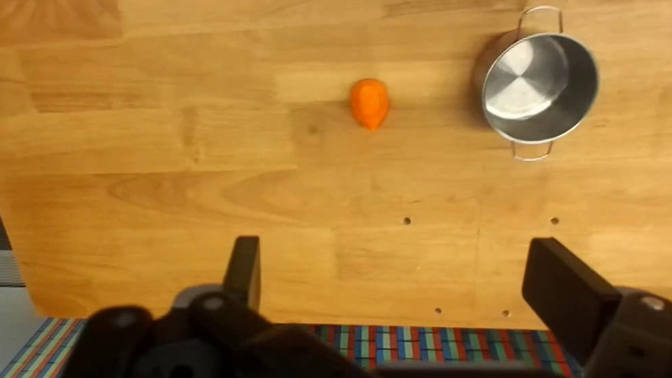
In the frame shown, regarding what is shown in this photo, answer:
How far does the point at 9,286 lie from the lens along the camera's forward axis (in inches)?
63.61

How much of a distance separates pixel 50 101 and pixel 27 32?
7.6 cm

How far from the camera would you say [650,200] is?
0.549 meters

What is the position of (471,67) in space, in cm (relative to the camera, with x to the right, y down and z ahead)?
(13.3, -12.0, 50.4)

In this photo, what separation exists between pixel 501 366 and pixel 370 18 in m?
0.440

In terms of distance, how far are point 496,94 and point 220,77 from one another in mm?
283

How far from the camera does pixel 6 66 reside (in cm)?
53.2

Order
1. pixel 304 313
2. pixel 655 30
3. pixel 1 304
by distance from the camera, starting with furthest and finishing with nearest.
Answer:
1. pixel 1 304
2. pixel 304 313
3. pixel 655 30

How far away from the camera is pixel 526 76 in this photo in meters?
0.498

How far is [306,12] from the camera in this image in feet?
1.616

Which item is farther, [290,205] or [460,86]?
[290,205]

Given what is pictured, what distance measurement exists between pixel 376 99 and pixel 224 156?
0.188 m

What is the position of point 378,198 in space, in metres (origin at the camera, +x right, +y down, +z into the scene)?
(0.048, 0.011, 0.571)

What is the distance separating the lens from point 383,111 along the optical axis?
0.501 meters

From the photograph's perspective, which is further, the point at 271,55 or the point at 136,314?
the point at 271,55

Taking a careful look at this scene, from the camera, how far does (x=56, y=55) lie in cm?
52.4

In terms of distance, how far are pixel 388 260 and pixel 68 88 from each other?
419mm

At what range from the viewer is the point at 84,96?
54.2cm

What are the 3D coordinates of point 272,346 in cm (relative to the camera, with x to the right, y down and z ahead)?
(-1.2, 2.9, 9.0)

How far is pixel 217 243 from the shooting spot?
2.010 feet

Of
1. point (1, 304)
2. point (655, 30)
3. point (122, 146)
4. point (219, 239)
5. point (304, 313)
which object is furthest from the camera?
point (1, 304)

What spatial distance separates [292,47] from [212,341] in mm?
442

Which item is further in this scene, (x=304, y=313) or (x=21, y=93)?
(x=304, y=313)
